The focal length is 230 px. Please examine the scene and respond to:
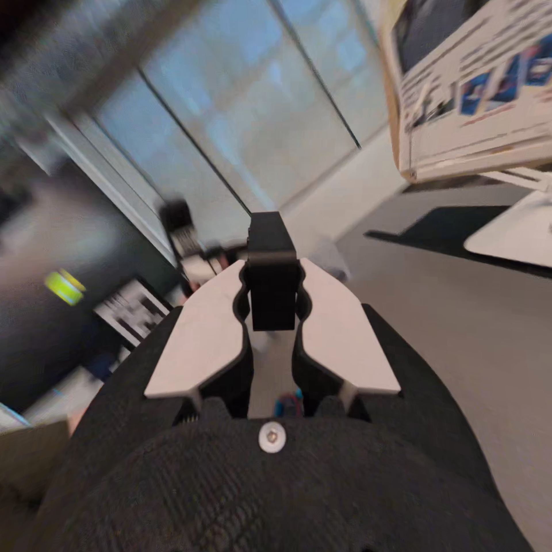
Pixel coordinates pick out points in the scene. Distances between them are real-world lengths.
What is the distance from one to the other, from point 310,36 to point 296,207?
1777mm

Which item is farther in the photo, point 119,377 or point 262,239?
point 262,239

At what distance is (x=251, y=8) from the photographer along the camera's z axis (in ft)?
7.868

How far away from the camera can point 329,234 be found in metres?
3.003

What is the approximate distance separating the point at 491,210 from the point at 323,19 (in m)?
3.374

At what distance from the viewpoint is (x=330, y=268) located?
1.597 ft

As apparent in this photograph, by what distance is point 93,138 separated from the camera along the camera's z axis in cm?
250.5

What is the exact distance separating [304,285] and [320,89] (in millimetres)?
3357

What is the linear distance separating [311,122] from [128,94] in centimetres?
201.9

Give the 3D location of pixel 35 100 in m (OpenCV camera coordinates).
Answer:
(-1.917, -1.400, 1.844)

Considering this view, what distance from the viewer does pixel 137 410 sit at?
0.059 meters

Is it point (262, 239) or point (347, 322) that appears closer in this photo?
point (347, 322)

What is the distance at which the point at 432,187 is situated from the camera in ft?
8.102

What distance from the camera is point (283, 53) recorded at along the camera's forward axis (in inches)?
99.57

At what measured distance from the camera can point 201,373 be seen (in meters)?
0.068

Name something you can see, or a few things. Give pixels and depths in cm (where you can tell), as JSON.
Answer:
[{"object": "black hub", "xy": [272, 277], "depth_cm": 11.5}, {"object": "windows", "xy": [227, 125]}]

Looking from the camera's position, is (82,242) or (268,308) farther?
(82,242)

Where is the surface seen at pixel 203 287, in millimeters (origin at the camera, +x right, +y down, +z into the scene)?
(-32, 5, 104)
